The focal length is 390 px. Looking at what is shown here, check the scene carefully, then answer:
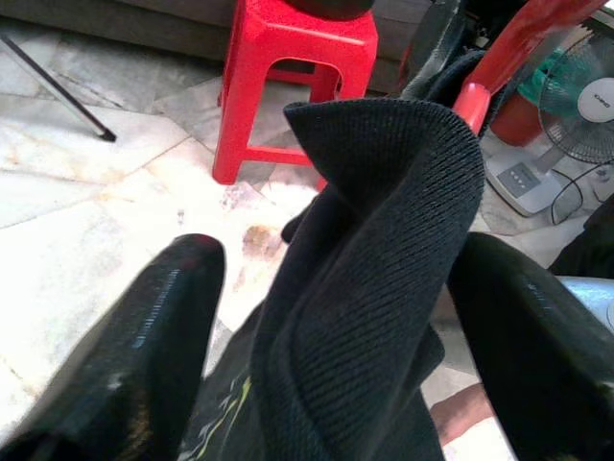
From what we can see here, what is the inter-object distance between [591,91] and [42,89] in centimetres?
144.5

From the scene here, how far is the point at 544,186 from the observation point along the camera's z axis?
134.1cm

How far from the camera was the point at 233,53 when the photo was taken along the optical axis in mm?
888

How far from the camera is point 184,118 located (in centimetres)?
109.5

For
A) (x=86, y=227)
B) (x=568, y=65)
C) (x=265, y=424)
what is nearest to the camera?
(x=265, y=424)

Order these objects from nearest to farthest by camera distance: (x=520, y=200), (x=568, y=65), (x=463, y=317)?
(x=463, y=317), (x=568, y=65), (x=520, y=200)

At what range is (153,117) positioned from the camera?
1.066 meters

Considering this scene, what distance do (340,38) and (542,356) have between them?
81.5cm

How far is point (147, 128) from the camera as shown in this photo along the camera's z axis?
3.418 feet

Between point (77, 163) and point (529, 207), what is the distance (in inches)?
52.31

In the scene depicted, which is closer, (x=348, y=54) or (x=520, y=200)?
(x=348, y=54)

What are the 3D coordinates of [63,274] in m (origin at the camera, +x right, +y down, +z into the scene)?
(-0.516, 0.094, 0.804)

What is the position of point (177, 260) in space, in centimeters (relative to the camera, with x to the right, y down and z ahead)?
(-2.7, 0.6, 7.9)

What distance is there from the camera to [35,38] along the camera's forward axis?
1.089m

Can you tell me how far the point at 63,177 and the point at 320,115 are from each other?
1008 mm

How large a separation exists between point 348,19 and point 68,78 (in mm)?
785

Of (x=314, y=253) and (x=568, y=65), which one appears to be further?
(x=568, y=65)

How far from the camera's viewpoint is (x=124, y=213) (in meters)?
0.905

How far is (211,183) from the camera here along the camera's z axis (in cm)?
101.1

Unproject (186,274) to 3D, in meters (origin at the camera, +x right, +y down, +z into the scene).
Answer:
(-0.024, 0.009, 0.076)

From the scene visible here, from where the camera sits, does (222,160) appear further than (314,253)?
Yes

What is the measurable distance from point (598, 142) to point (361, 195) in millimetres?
1315

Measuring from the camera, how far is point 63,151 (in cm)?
94.4
